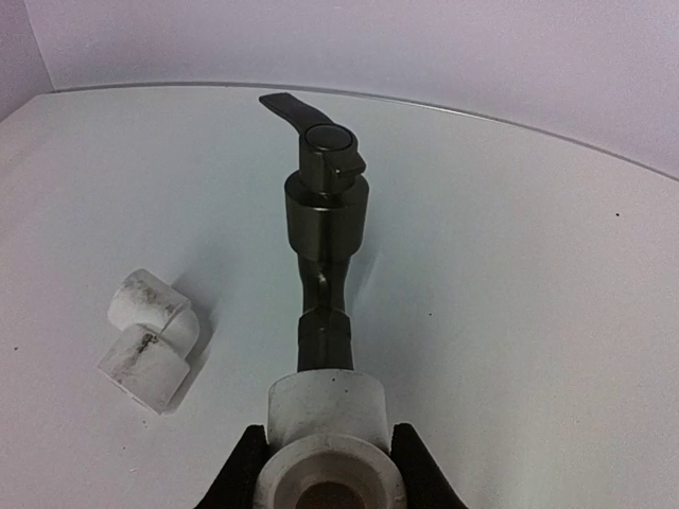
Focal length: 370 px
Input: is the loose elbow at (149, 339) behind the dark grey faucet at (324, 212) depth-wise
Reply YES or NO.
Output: YES.
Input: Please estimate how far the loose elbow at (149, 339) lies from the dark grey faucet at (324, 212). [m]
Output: 0.097 metres.
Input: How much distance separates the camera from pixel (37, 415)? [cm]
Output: 14.8 centimetres.
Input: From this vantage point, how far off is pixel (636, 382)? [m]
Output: 0.154 metres.
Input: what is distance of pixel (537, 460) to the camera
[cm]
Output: 13.6 centimetres.
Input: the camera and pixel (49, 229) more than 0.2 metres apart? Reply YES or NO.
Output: YES.
